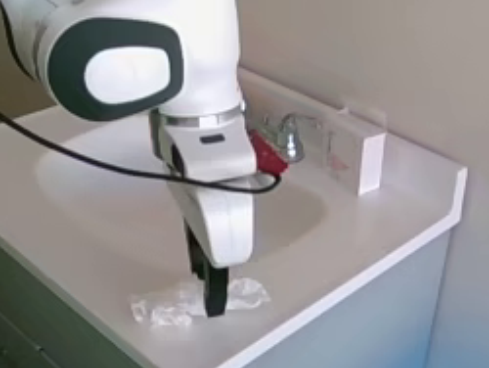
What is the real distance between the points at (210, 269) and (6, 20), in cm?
29.0
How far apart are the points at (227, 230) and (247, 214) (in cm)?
2.2
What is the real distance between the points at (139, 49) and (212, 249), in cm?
17.9
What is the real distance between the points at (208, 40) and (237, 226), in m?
0.159
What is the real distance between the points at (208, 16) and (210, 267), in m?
0.235
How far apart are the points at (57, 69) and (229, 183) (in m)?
0.168
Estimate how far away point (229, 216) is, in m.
0.669
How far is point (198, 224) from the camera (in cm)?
71.2
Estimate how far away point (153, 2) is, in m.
0.619
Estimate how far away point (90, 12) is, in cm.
60.1
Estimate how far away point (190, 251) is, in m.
0.817
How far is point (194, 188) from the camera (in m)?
0.663
